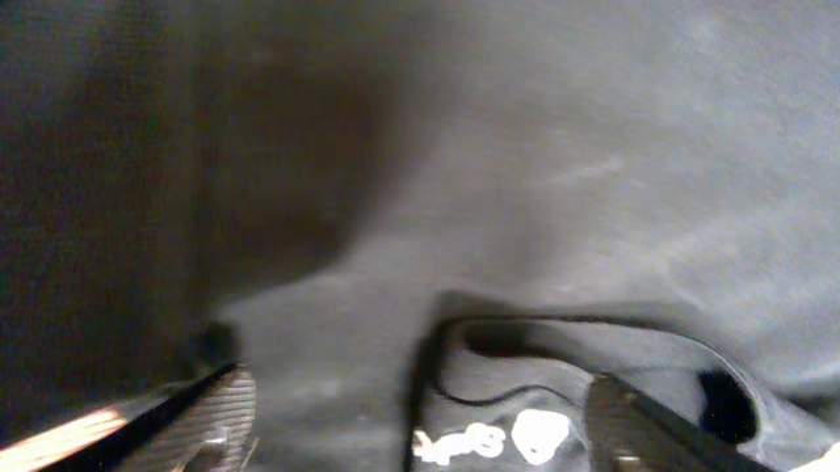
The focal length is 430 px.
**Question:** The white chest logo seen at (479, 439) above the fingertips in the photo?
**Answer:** No.

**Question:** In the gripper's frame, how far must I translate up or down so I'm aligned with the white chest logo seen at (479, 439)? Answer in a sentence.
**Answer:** Move 41 mm down.

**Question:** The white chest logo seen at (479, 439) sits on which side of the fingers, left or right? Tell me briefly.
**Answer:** Going by the photo, right.

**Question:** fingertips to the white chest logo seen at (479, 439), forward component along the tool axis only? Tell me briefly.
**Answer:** Still 19 mm.

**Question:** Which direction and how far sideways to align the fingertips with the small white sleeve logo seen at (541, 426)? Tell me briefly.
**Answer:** Roughly 39 mm to the right.

